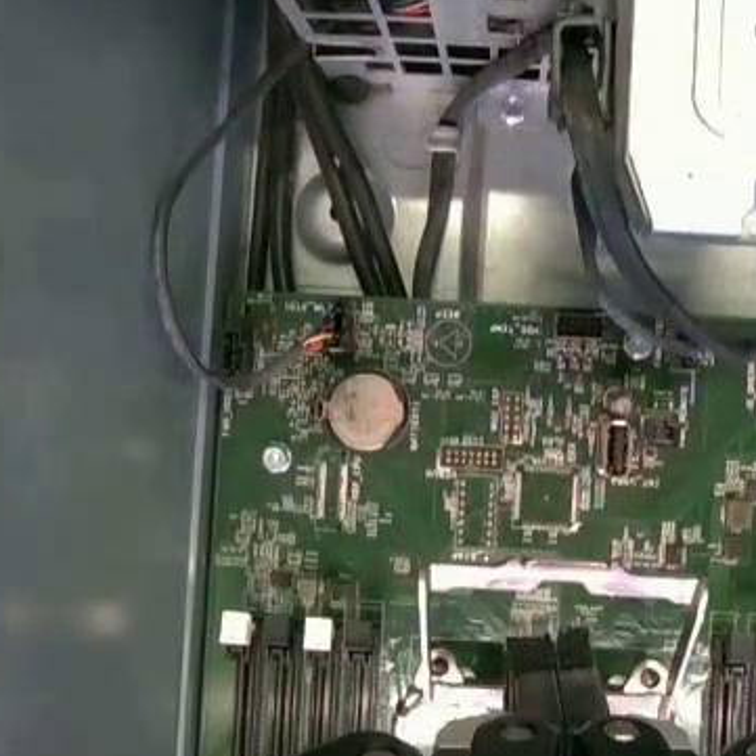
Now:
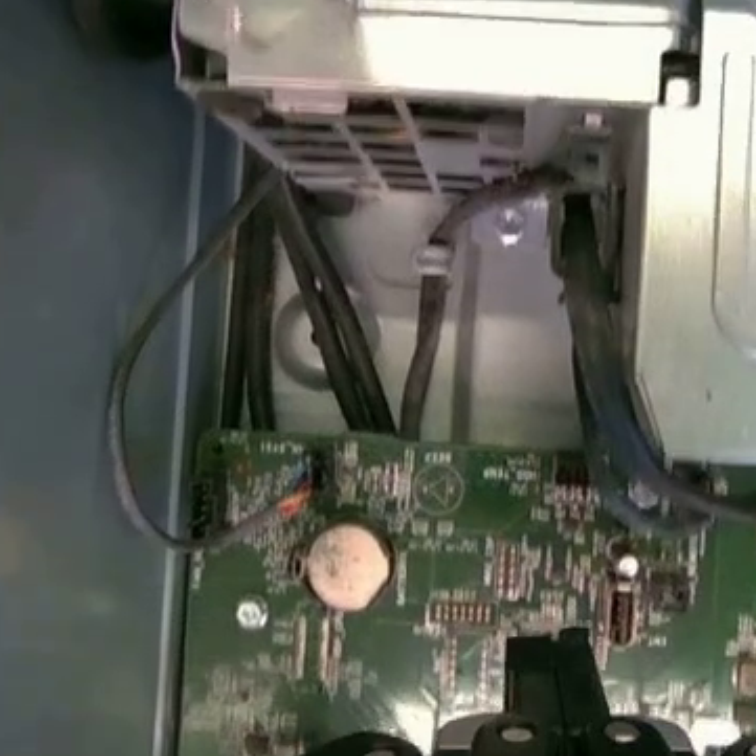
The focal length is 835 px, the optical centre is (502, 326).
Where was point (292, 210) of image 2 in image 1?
[313, 90]
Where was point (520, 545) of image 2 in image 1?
[524, 395]
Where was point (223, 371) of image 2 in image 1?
[248, 244]
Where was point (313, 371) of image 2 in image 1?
[332, 246]
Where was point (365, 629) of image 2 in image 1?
[381, 473]
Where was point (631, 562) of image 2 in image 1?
[625, 402]
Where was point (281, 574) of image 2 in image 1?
[304, 423]
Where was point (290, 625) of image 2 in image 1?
[311, 469]
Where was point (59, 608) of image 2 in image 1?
[112, 403]
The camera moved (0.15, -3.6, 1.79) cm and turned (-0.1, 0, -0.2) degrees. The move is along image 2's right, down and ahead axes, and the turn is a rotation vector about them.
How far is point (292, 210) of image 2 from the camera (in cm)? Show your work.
In image 1: (313, 90)
Lens distortion: small
Without the rotation = (313, 90) rotated by (0.1, 0, 0.2) degrees = (314, 88)
Disparity in y = 88 - 210 = -122 px
Pixels from centre = 88 - 326 = -238 px
Depth = (focal length * move down - pixels from centre * move ahead) / disparity = (835 * (-3.6) - (-238) * 1.79) / (-122) = (-3006 - (-426.02)) / (-122) = -2579.98 / (-122) = 21.1 cm
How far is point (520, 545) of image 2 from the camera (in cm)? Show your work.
In image 1: (524, 395)
Lens distortion: small
Without the rotation = (524, 395) rotated by (0.1, 0, 0.2) degrees = (524, 394)
Disparity in y = 394 - 545 = -151 px
Pixels from centre = 394 - 326 = 68 px
Depth = (focal length * move down - pixels from centre * move ahead) / disparity = (835 * (-3.6) - 68 * 1.79) / (-151) = (-3006 - 121.72) / (-151) = -3127.72 / (-151) = 20.7 cm
